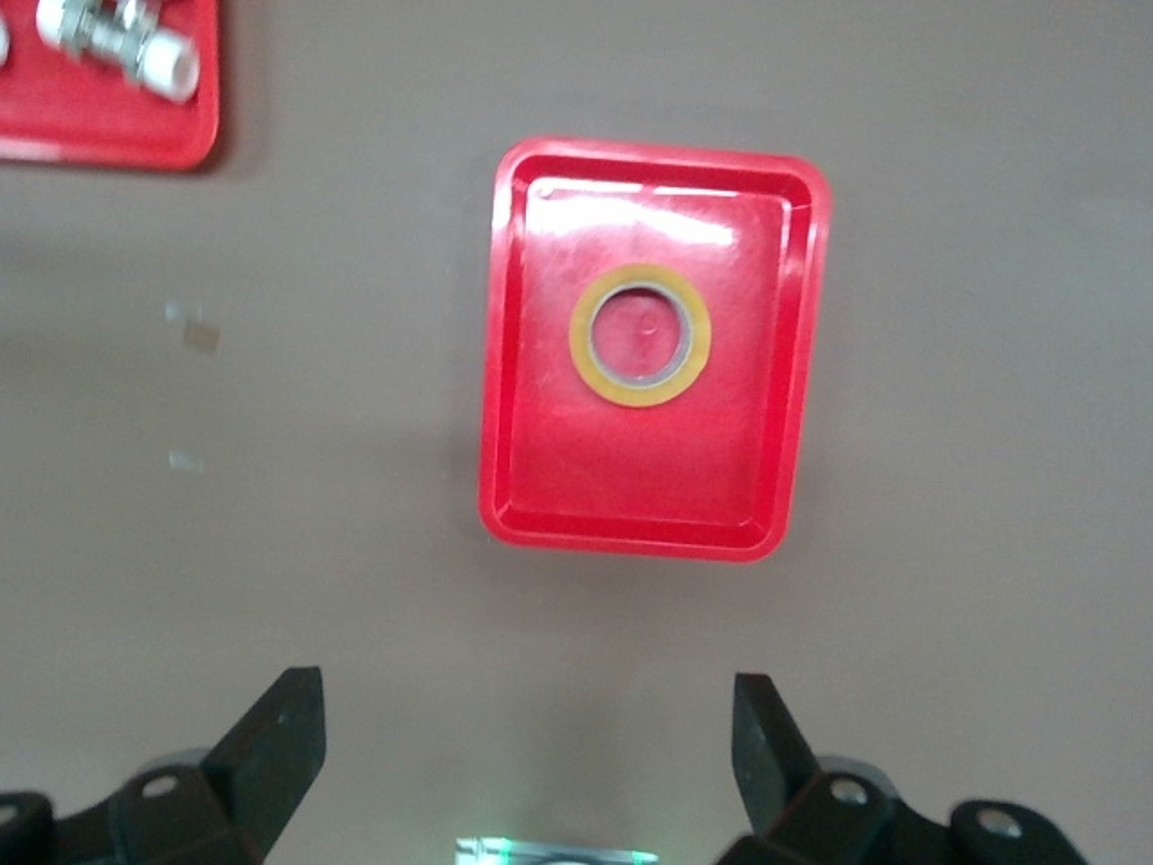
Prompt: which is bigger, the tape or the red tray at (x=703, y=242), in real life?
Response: the red tray

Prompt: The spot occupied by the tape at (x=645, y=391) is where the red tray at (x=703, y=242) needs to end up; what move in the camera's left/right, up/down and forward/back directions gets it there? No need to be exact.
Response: left by 5 centimeters; down by 12 centimeters; forward by 1 centimeter

